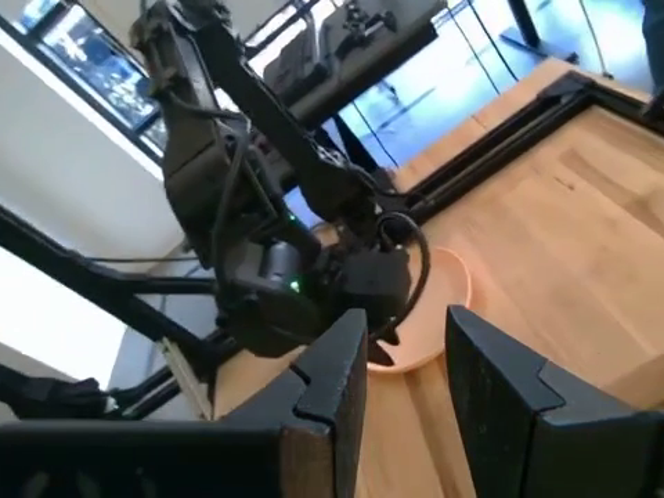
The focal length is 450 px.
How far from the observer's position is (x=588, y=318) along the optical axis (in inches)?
16.70

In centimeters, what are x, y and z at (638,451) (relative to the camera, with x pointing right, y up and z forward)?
(2.9, -1.9, 4.0)

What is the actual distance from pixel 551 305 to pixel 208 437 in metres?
0.491

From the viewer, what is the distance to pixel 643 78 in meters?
1.759

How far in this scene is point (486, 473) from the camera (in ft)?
0.250

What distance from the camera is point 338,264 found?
40.1cm

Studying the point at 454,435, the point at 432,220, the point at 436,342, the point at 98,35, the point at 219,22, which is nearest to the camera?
the point at 454,435

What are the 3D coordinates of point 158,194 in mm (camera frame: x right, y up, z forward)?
(-1386, 438, 3695)

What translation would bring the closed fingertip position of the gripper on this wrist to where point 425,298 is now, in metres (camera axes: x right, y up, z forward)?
(0.105, -0.046, 0.473)

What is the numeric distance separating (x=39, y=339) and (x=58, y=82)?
1789mm

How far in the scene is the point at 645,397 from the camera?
20.9cm

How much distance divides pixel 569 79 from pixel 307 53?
582 mm

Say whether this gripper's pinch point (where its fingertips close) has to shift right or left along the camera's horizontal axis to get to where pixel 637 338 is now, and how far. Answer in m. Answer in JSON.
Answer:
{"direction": "right", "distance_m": 0.258}

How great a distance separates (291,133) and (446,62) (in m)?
2.832

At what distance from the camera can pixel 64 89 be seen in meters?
3.295

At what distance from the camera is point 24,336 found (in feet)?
9.098

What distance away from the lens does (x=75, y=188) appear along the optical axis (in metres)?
3.434

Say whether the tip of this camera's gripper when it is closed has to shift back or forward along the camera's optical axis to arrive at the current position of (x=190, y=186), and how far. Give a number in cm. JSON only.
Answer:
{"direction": "forward", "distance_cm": 23.2}

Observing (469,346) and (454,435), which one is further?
(454,435)

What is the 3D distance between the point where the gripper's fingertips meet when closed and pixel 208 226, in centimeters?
26.6

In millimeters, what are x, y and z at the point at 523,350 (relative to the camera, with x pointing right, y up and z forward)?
(34, -18, 77)

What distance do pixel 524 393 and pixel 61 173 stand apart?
12.789 feet

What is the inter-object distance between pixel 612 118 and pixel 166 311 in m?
0.720

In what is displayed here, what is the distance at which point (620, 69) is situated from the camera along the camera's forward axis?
1886 millimetres

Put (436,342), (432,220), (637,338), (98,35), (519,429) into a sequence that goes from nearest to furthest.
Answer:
(519,429) → (637,338) → (436,342) → (432,220) → (98,35)

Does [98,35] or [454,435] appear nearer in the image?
[454,435]

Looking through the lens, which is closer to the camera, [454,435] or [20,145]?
[454,435]
